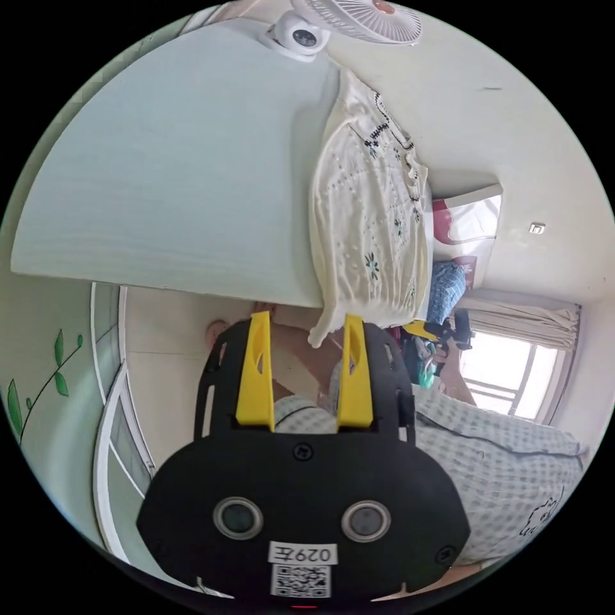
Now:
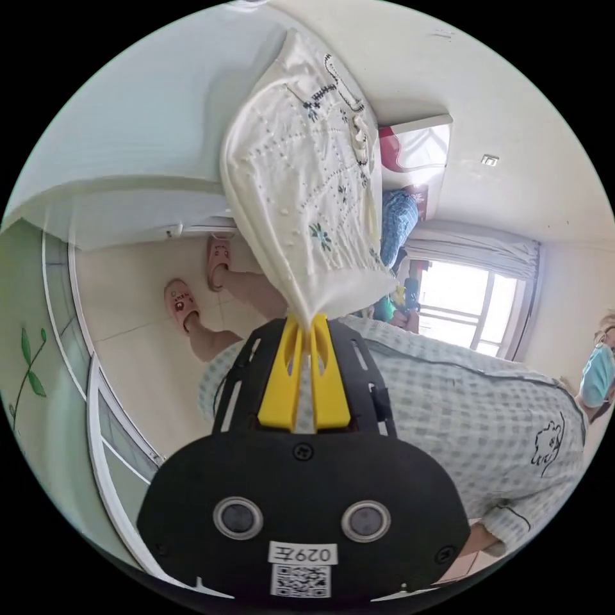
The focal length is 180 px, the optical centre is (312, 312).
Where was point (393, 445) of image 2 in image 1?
on the gripper
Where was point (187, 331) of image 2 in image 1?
hidden
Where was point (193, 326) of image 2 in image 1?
hidden
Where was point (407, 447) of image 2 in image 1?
on the gripper
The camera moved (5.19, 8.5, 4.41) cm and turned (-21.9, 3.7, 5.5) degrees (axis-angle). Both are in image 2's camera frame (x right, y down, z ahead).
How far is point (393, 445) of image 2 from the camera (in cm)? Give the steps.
Same point in image 1: it moves with the camera, so can't triangulate
Depth ~ 4.6 cm
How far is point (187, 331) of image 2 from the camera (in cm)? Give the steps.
Same point in image 1: hidden, so can't triangulate
Depth ~ 71.1 cm
